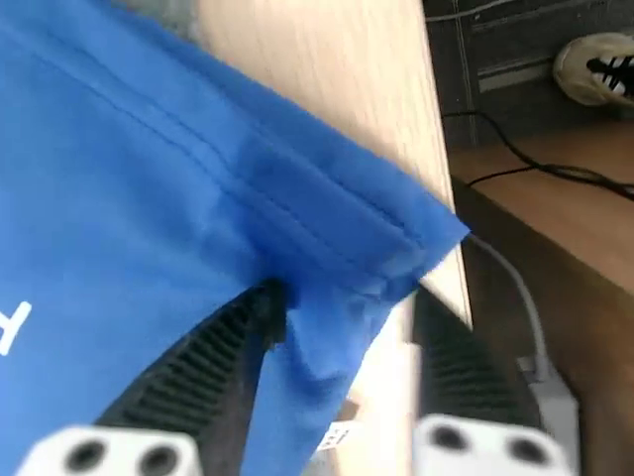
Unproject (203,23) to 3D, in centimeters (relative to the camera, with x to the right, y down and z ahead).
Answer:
(-3.1, -6.0, 13.0)

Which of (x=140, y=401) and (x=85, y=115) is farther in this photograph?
(x=85, y=115)

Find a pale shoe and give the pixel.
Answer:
[594, 64]

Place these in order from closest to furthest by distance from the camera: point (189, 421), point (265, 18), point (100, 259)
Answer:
point (189, 421)
point (265, 18)
point (100, 259)

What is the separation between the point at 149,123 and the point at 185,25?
30 millimetres

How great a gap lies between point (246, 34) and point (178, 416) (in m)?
0.102

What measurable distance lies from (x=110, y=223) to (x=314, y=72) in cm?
8.3

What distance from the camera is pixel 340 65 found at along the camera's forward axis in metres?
0.131

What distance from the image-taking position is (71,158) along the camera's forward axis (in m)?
0.137

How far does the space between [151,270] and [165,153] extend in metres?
0.040

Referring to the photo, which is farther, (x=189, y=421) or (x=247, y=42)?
(x=247, y=42)

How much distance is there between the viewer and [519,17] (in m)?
0.740

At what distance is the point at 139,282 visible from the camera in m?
0.150

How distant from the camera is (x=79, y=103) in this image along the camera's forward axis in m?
0.132

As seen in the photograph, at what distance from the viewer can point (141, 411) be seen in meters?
0.090

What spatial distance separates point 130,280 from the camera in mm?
150

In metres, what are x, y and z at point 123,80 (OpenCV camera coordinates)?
(-0.056, -0.045, 0.135)

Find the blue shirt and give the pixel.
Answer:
(150,198)

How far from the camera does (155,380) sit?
9.7cm
